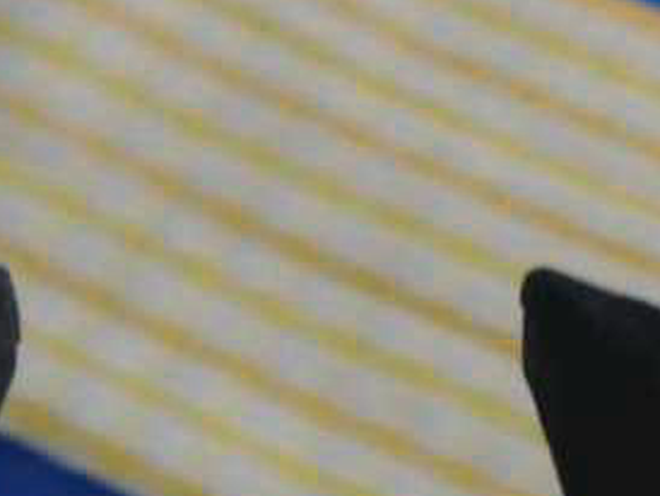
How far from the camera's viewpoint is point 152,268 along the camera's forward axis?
0.883ft

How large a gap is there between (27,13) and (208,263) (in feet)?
0.20

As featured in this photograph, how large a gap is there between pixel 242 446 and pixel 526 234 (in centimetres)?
6.7

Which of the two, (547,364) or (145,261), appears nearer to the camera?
(547,364)

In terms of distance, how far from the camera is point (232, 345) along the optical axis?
266mm

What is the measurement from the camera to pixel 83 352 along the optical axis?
0.855 ft

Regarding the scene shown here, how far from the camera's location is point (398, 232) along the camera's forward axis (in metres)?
0.28

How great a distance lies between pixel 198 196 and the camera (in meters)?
0.28

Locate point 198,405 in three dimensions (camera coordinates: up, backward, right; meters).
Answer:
(-0.027, -0.261, -0.022)

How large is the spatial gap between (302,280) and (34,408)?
5.2 cm

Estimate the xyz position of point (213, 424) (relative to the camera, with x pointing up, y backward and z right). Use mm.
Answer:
(-30, -260, -20)

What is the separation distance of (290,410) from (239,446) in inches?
0.42

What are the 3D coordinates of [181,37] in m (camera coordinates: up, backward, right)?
(0.040, -0.288, -0.028)

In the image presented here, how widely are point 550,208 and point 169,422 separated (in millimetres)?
83

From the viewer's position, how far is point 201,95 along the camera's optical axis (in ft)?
0.93

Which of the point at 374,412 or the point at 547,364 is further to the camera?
the point at 374,412

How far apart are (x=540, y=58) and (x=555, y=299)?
0.506 ft

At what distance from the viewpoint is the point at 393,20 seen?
0.30 metres

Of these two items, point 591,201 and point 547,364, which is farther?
point 591,201

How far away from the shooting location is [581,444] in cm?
14.8

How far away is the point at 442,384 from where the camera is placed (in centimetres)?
26.9
